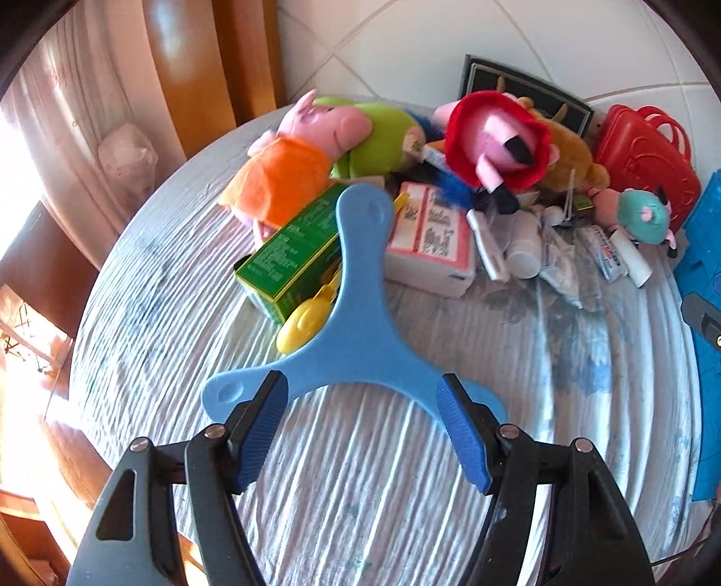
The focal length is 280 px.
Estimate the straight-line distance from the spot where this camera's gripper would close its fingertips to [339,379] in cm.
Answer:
6.7

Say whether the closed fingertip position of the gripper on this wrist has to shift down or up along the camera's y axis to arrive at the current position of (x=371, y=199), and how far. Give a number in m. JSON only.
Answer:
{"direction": "up", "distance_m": 0.125}

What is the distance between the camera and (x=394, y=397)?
0.690ft

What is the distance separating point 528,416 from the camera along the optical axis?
196 millimetres

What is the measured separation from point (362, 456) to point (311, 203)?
22.5cm

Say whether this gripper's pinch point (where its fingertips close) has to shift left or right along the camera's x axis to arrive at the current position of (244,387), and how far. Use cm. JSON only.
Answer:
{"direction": "left", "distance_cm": 8.5}

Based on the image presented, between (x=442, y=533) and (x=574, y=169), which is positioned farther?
(x=574, y=169)

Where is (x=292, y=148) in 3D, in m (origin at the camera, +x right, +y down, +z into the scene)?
(-0.066, -0.155, 0.237)

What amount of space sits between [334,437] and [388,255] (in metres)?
0.154

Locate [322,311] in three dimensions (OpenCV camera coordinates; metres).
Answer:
(-0.027, 0.005, 0.203)

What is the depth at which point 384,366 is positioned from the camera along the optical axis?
196 mm

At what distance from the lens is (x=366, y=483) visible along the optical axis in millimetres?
176

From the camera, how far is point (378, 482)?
0.176 metres

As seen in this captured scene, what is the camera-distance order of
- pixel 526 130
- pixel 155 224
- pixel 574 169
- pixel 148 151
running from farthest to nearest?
pixel 148 151
pixel 155 224
pixel 574 169
pixel 526 130

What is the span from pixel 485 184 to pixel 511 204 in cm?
3.0

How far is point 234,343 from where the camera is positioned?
9.19 inches

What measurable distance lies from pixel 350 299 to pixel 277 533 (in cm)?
19.4

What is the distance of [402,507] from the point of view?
0.165 metres

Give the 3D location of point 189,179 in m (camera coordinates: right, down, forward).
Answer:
(-0.295, -0.217, 0.381)

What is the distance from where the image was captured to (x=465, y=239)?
23.4 cm

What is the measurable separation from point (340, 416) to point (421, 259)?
142 millimetres

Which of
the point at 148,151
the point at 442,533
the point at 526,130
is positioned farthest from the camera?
the point at 148,151

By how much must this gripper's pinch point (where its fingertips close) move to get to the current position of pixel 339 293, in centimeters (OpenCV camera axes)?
(-1.4, -4.3, 7.1)

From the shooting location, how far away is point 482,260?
269 mm

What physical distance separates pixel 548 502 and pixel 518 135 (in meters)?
0.315

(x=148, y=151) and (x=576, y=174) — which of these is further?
(x=148, y=151)
